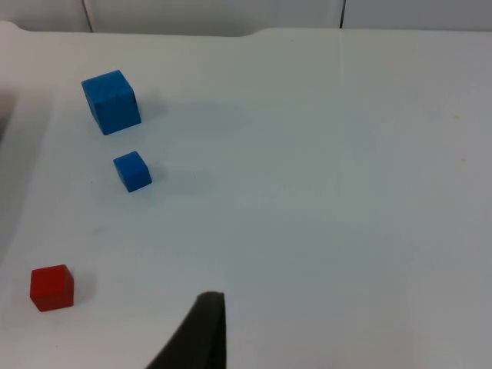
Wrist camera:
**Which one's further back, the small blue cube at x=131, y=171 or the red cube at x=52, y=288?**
The small blue cube.

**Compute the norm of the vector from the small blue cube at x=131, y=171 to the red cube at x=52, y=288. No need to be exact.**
About 6 inches.

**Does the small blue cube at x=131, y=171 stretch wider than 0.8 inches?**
Yes.

